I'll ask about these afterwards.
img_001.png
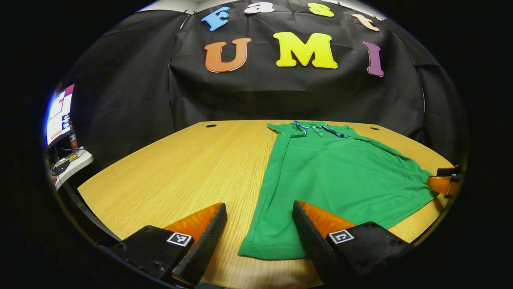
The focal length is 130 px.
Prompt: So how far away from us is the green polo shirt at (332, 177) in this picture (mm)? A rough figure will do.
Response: 187mm

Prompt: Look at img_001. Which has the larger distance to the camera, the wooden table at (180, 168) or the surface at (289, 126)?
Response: the surface at (289, 126)

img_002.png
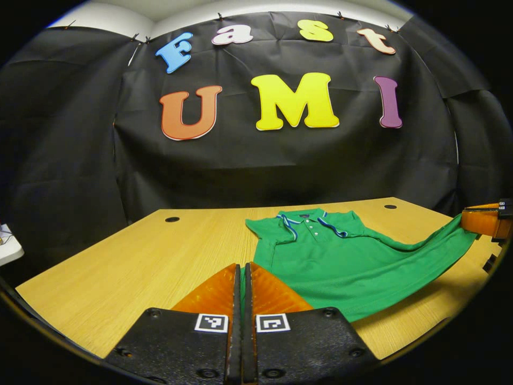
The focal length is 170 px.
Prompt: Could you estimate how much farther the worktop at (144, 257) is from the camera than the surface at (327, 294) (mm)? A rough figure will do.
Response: 118mm

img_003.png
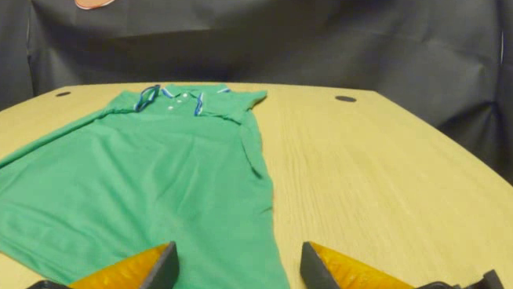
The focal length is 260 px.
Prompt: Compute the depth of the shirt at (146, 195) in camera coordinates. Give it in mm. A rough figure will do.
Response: 216mm

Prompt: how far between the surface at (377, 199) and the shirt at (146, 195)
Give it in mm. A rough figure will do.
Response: 225mm

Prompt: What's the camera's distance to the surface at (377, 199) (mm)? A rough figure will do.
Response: 224mm

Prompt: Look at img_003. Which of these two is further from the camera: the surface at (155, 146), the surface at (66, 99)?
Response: the surface at (66, 99)

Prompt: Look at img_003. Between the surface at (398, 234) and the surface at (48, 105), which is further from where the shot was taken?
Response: the surface at (48, 105)

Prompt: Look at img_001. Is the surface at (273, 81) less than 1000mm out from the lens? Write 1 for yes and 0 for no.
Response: 1

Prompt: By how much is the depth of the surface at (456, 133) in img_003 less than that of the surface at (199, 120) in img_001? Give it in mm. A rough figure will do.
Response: 217mm

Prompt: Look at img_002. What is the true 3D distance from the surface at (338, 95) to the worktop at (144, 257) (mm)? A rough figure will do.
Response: 925mm

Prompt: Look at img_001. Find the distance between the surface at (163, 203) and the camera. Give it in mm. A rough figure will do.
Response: 138mm

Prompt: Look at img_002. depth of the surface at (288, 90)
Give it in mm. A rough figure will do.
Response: 612mm

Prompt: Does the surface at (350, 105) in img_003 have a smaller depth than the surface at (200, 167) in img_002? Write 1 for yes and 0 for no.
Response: 1

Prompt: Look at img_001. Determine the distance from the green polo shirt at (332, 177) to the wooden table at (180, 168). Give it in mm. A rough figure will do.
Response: 289mm

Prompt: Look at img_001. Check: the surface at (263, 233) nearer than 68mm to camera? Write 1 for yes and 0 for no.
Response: 0

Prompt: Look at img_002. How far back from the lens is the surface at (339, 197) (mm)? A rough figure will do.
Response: 706mm

